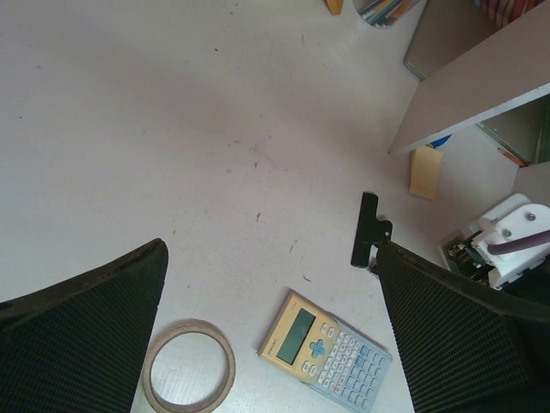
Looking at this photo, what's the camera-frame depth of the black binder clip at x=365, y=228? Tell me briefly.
Estimated at 447 mm.
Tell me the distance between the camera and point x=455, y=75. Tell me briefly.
445 mm from the camera.
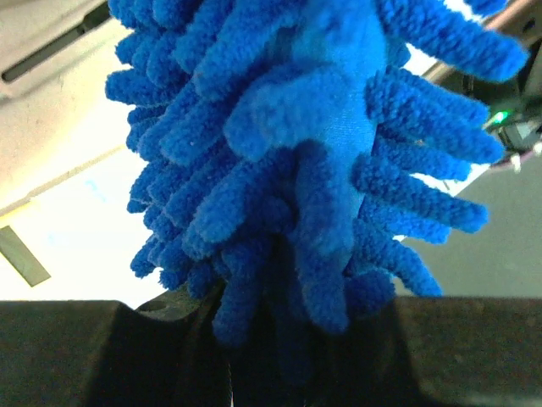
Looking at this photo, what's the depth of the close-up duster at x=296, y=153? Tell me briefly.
Estimated at 70 mm.
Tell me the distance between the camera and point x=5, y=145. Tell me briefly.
282 mm from the camera.
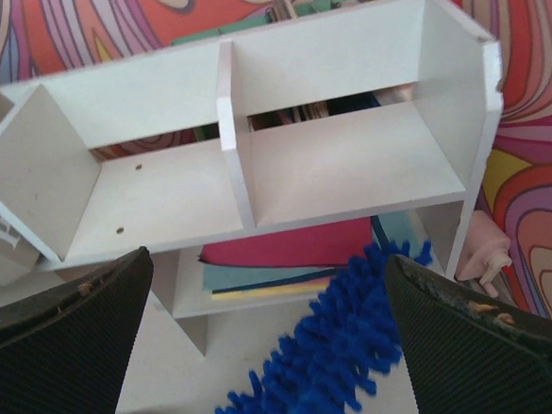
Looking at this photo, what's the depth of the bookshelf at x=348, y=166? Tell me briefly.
Estimated at 361 mm.
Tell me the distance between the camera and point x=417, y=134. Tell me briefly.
376 mm from the camera.
